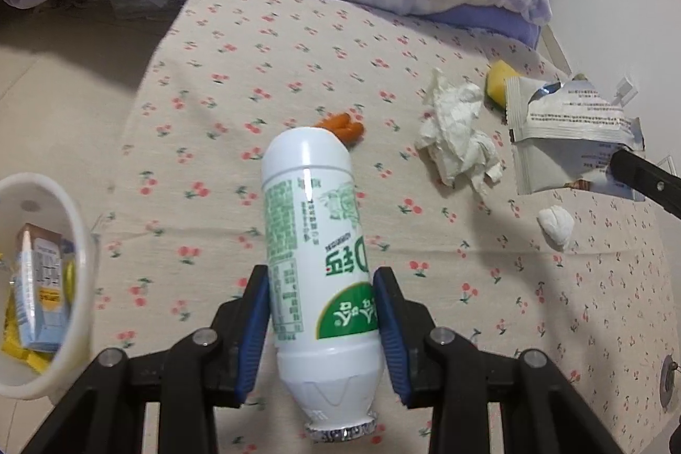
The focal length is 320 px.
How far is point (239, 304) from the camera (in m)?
0.09
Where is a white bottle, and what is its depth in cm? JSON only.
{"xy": [322, 290], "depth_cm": 9.6}
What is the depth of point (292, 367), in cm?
9.1
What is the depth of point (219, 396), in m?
0.06
